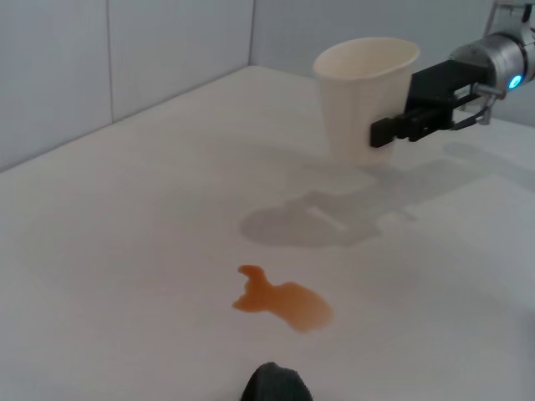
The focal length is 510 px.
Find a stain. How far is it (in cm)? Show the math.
Pixel: (282, 301)
Opposite edges: (245, 286), (331, 318)
Apparent size = sqrt((331 - 245)**2 + (318 - 286)**2) = 92 px
Real size ~ 7.2 cm
Depth = focal length * real size / apparent size = 510 * 7.2 / 92 = 39.9 cm
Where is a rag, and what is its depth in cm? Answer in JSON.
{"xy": [276, 383], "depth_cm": 28.9}
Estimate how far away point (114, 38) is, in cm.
60.7
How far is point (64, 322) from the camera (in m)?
0.36
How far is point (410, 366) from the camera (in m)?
0.36
